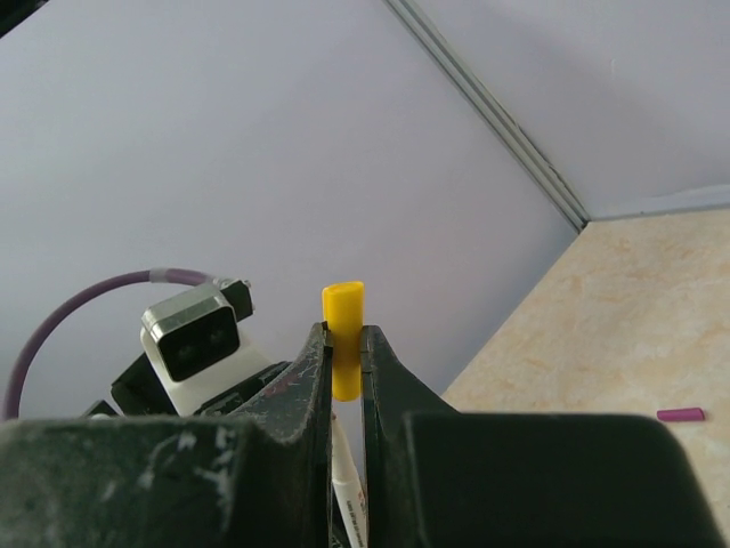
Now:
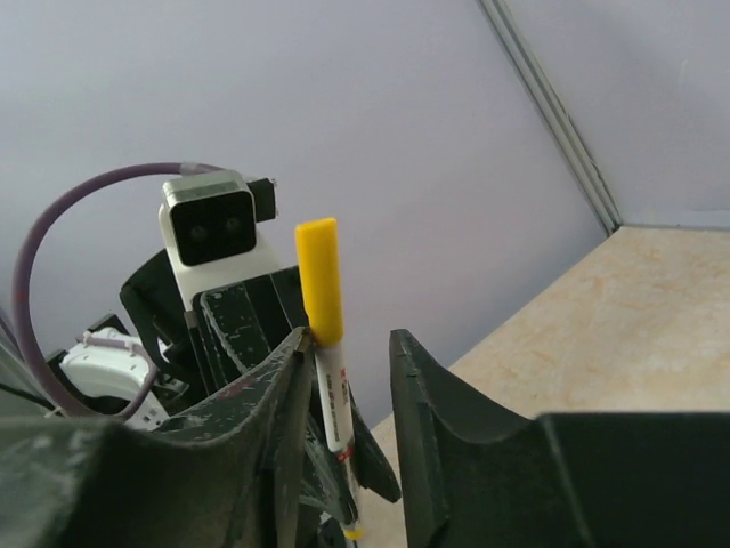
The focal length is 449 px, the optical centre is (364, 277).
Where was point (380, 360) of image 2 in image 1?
hidden
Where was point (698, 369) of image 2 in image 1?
[683, 351]
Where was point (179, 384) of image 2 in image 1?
hidden
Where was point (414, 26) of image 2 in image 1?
[357, 67]
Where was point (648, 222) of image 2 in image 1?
[613, 214]
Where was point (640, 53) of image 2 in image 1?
[571, 60]
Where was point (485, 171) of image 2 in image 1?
[449, 191]
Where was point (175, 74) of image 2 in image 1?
[133, 147]
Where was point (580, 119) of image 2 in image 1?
[529, 127]
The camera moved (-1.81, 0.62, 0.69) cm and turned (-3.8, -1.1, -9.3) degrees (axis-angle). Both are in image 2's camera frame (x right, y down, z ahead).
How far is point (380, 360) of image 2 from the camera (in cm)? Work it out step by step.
In image 1: hidden, so can't triangulate
Depth by eye ~ 86.0 cm
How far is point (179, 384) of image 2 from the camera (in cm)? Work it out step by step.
In image 1: hidden, so can't triangulate
Depth by eye ~ 33.7 cm
